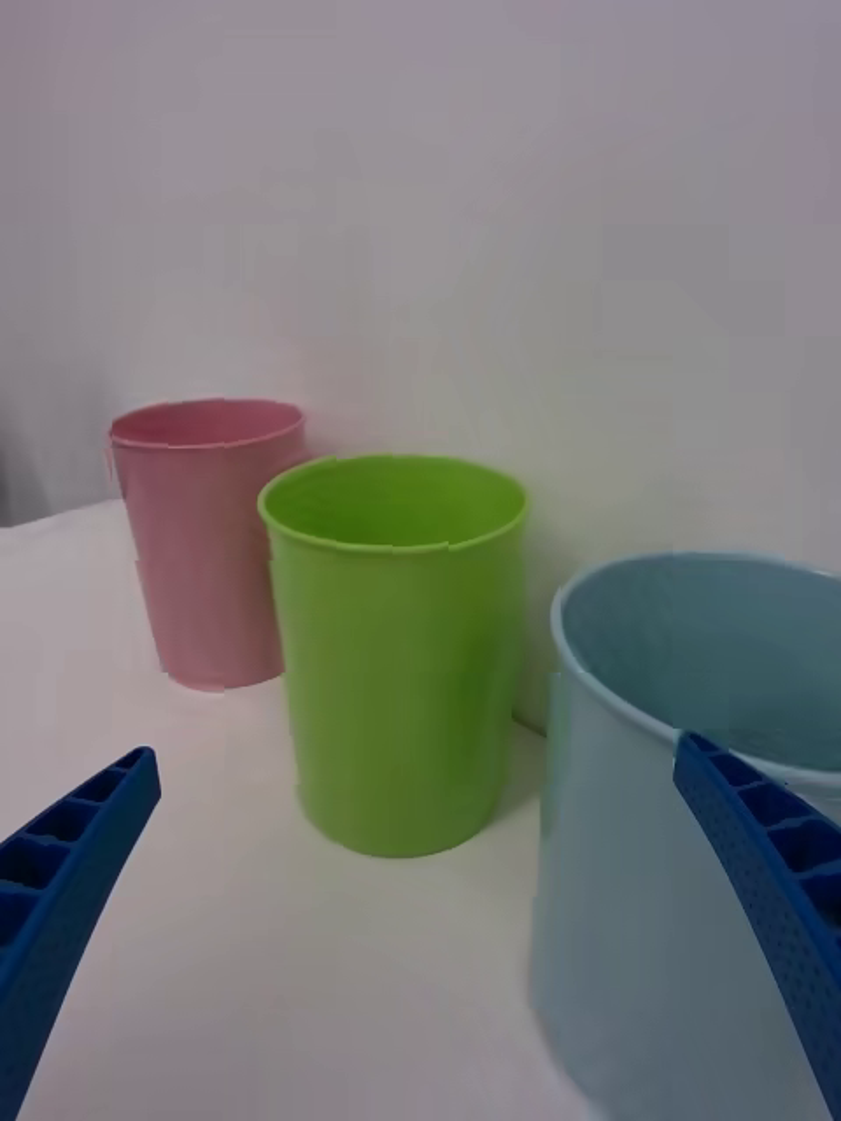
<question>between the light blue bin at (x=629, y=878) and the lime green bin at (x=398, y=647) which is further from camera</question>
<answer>the lime green bin</answer>
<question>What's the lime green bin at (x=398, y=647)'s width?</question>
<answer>14.3cm</answer>
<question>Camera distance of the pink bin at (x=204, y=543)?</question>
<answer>54.7cm</answer>
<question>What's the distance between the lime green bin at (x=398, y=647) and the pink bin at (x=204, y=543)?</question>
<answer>24.7cm</answer>
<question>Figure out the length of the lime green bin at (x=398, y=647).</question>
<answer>26.4cm</answer>
